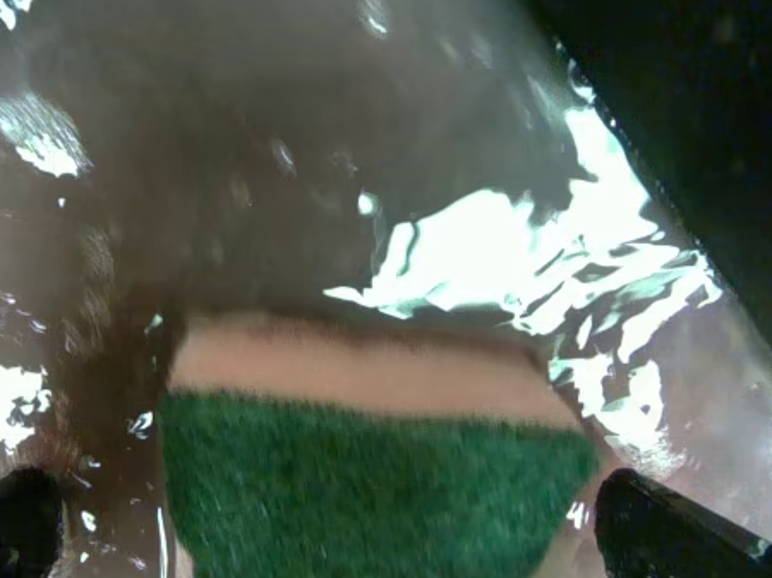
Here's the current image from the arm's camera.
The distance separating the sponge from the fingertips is 0.011 m.
